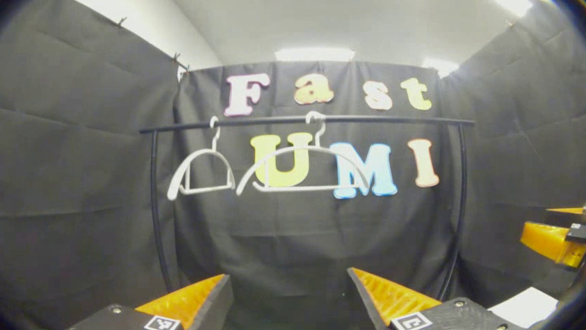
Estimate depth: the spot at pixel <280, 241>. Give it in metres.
1.026m
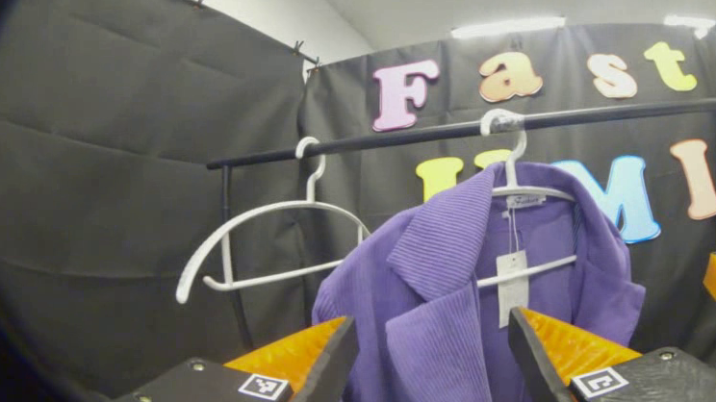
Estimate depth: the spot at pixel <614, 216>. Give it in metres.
0.657m
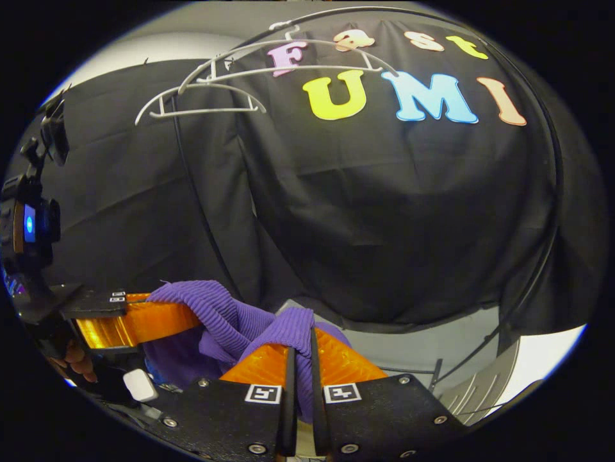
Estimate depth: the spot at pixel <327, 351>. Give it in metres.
0.094m
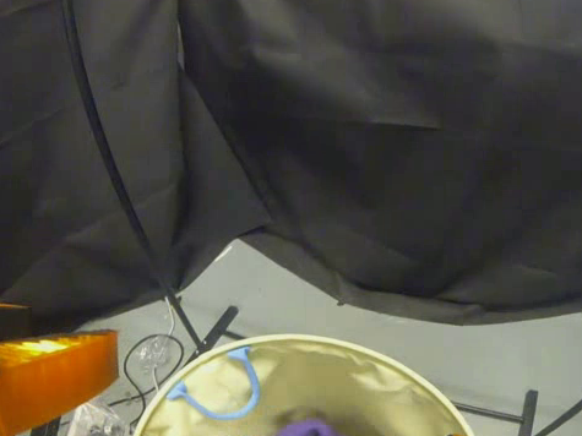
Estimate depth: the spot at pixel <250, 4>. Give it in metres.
0.675m
